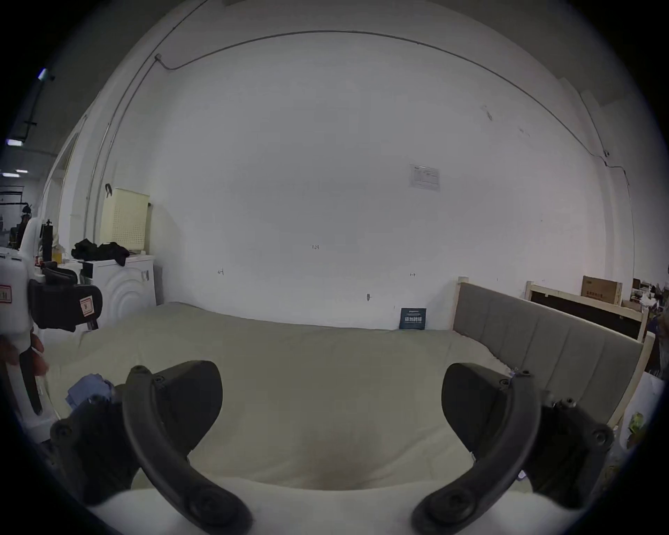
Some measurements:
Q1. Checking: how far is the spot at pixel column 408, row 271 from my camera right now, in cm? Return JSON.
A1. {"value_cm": 118.2}

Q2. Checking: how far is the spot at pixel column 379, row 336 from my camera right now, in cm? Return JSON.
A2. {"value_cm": 102.6}

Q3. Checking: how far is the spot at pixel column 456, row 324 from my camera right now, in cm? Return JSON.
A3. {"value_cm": 105.5}

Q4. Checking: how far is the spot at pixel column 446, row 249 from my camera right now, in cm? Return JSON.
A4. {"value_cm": 116.6}

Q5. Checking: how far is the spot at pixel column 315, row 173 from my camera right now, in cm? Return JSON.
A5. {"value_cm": 114.1}

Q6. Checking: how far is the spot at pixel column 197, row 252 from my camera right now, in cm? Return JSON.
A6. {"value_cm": 119.4}

